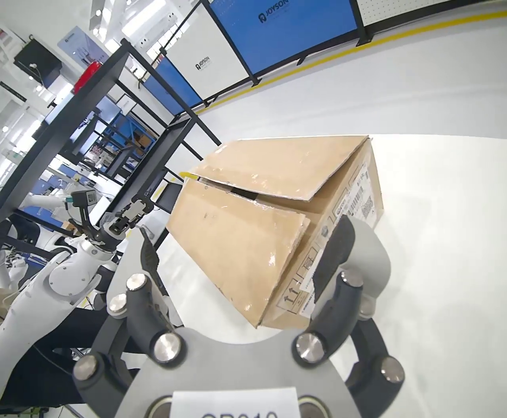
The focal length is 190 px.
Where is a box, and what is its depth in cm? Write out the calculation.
Pixel: (263, 209)
Opposite edges: (220, 290), (323, 136)
Size in pixels = √((323 − 220)² + (290 − 136)²) = 185 px
Actual size ≈ 23.7 cm
Depth = focal length × actual size ÷ size in pixels = 190 × 23.7 ÷ 185 = 24.3 cm
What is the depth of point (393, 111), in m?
1.142
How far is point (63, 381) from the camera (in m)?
0.557
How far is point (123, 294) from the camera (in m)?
0.080
